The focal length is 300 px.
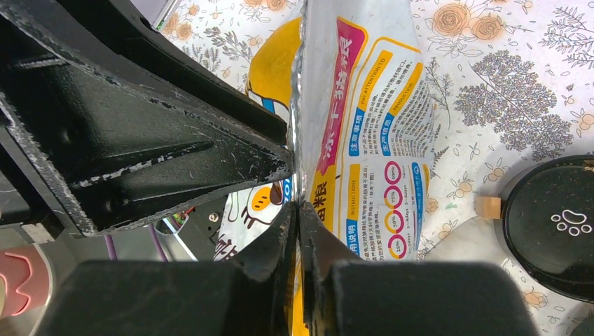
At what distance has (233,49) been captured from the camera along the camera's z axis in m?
0.47

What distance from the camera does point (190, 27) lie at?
0.50 m

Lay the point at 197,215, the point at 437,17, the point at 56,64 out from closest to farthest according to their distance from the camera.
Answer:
the point at 56,64 < the point at 437,17 < the point at 197,215

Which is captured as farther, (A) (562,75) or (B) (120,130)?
(A) (562,75)

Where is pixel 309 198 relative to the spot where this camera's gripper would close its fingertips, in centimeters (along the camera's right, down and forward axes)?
(0.6, -0.5, 0.5)

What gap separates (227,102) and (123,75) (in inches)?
1.97

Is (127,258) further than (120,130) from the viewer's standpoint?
Yes

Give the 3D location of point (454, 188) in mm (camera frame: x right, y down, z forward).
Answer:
(179, 20, 349)

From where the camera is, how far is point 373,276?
3.3cm

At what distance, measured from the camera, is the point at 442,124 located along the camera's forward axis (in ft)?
1.17

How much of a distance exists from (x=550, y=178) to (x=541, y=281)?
99 millimetres

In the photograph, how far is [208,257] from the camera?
462 mm

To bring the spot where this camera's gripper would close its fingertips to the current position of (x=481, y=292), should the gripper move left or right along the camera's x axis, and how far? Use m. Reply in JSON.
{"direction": "right", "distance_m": 0.020}

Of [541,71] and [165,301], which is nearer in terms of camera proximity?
[165,301]

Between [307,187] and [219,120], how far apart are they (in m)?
0.06

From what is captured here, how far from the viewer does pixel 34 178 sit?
0.10 metres

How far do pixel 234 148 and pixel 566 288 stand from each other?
33.6 cm

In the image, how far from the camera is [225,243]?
26.7 cm

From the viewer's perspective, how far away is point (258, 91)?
213 millimetres

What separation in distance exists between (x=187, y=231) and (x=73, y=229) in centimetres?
38.3

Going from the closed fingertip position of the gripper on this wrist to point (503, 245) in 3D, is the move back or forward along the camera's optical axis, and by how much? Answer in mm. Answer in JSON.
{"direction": "forward", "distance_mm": 149}

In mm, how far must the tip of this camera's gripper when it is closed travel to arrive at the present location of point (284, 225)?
39

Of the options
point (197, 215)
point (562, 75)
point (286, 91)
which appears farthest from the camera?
point (197, 215)

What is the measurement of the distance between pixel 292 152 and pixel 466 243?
29.6 centimetres

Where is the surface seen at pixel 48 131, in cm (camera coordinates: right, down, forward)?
(-8.1, -1.3, 9.7)

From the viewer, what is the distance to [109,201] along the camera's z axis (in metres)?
0.12

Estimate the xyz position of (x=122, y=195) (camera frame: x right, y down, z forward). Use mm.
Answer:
(-74, 10, 126)
